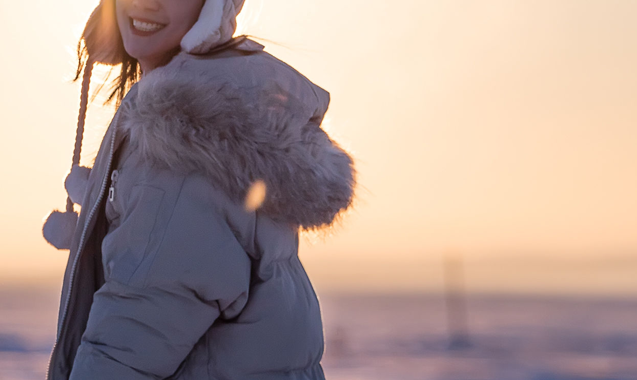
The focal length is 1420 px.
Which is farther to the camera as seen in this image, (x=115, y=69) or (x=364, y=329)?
(x=364, y=329)

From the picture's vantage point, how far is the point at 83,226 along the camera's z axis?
2168mm

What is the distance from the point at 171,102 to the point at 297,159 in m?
0.21

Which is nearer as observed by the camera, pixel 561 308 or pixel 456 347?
pixel 456 347

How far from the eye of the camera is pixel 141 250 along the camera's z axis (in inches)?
79.2

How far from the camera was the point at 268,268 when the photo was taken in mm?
2119

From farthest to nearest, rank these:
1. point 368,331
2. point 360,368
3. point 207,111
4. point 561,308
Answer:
point 561,308 > point 368,331 > point 360,368 > point 207,111

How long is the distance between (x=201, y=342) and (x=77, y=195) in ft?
1.18

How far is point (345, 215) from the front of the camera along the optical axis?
7.59 feet

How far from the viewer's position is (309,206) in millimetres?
2164

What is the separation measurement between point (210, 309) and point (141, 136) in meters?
0.28

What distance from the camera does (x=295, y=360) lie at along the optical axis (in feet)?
7.07

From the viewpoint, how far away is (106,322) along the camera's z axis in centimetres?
200

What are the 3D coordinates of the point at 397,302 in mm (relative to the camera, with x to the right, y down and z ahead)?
(3769, 5422, 68894)

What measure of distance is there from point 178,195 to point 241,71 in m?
0.26

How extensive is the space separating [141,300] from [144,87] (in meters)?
0.35

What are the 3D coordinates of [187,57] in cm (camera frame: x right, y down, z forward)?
(-21, -21, 221)

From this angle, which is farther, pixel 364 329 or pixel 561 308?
pixel 561 308

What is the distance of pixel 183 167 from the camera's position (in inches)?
80.4

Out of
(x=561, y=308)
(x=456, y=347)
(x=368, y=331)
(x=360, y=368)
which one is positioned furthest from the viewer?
(x=561, y=308)

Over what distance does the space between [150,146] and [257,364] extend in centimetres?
36

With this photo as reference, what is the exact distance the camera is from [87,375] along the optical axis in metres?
1.99

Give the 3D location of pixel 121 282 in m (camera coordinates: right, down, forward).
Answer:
(-0.28, 0.13, 2.00)
